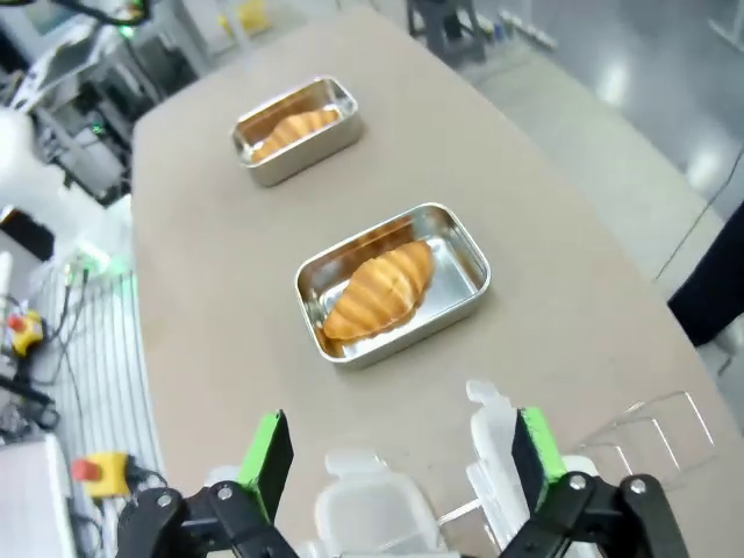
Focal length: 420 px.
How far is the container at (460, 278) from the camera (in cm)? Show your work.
True size ≈ 12.8 cm
Edge pixels: (365, 231), (419, 339)
Size in pixels = sqrt((419 - 365)^2 + (339 - 231)^2) = 121 px
Depth = focal length * true size / size in pixels = 420 * 12.8 / 121 = 44.4 cm
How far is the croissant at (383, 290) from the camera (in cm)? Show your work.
True size ≈ 13.6 cm
Edge pixels: (322, 325), (433, 263)
Size in pixels = sqrt((433 - 322)^2 + (325 - 263)^2) = 127 px
Depth = focal length * true size / size in pixels = 420 * 13.6 / 127 = 45.0 cm
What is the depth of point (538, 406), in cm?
37.7
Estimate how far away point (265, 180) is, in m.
0.58
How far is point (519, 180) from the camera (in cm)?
49.8
